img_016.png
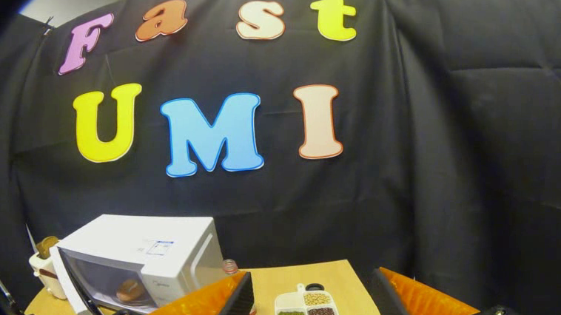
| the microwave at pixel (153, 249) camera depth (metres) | 0.420 |
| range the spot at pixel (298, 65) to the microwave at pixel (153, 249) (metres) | 0.780 |
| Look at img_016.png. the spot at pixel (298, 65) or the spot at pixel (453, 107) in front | spot at pixel (453, 107) |
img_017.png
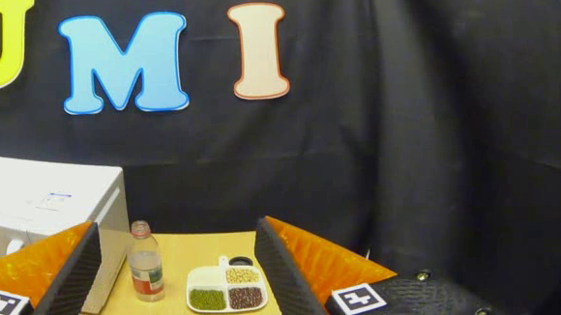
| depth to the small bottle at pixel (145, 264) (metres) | 0.471 |
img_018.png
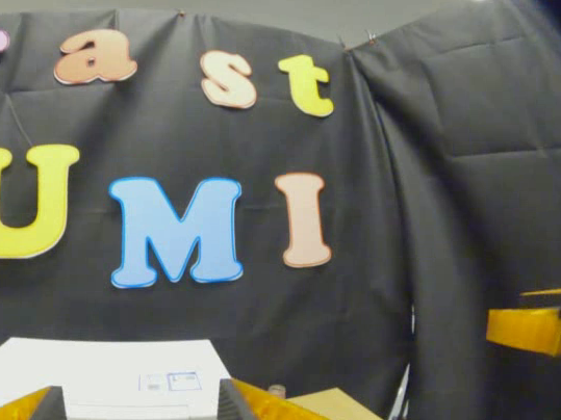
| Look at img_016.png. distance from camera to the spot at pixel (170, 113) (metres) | 0.754 |
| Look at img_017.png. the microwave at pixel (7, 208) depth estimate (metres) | 0.348 |
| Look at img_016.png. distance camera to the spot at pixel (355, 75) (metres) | 0.821 |
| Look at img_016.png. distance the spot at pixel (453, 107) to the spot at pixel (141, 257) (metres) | 0.891 |
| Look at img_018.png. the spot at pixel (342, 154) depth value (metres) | 1.206 |
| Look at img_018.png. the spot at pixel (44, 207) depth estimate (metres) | 0.659 |
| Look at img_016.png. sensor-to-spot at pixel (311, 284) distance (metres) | 0.572 |
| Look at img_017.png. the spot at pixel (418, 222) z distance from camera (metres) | 0.701 |
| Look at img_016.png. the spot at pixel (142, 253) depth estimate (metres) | 0.394 |
